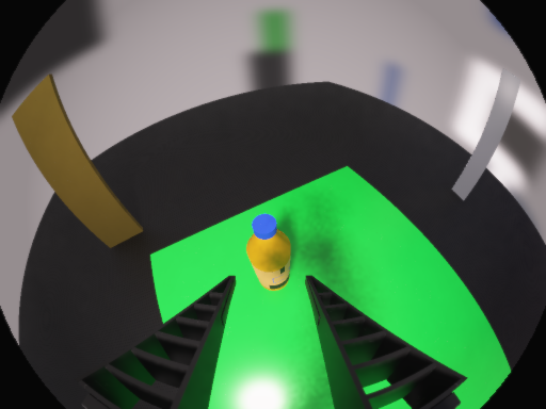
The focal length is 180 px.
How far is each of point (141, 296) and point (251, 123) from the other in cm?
257.3

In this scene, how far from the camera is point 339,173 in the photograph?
575mm

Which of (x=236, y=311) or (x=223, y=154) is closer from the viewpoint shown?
(x=236, y=311)

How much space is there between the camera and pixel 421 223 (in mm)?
1193

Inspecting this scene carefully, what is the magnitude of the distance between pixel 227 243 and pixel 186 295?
165mm

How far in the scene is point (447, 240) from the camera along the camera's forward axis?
3.413 ft

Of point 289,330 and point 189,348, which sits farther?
point 289,330

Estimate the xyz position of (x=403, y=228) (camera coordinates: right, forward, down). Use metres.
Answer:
(0.366, 0.412, 0.067)

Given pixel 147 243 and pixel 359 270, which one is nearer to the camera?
pixel 359 270

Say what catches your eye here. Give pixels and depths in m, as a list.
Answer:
- bottle (269,252): 0.232 m

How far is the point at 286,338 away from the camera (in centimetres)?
27.9

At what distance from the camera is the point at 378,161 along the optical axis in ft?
5.795

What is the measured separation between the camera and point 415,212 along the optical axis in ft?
4.175

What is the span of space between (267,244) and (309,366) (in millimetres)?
261

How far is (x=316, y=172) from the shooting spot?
1.680 m

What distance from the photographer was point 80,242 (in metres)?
1.250

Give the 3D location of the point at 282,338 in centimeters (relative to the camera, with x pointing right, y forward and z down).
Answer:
(1.7, 27.9, 25.5)

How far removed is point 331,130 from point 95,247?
3.228 meters
